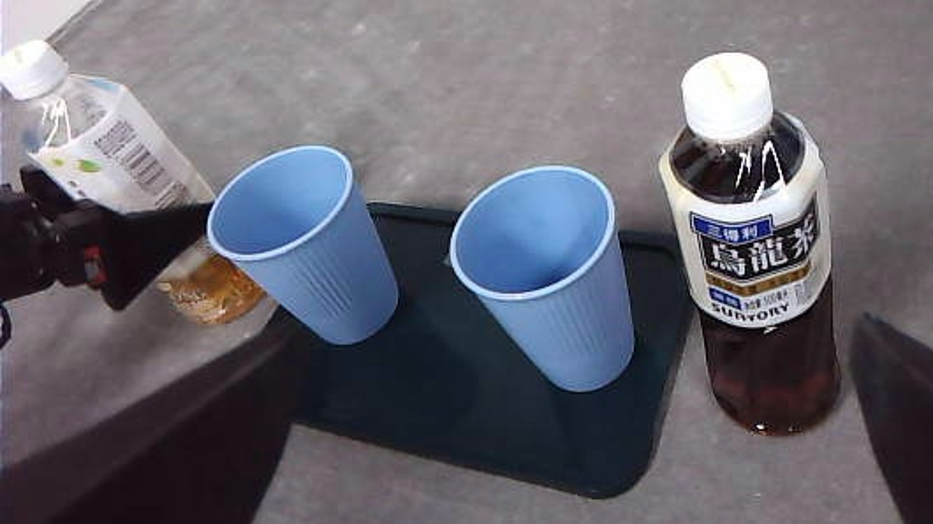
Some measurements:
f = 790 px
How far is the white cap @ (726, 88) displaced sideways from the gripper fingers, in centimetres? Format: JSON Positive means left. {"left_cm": -5.1}
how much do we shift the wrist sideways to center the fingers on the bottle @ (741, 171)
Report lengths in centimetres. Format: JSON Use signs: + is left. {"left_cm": -5.8}
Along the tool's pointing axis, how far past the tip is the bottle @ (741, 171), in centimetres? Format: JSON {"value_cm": 15.8}
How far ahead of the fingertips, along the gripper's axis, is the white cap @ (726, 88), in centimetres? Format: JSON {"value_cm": 16.2}
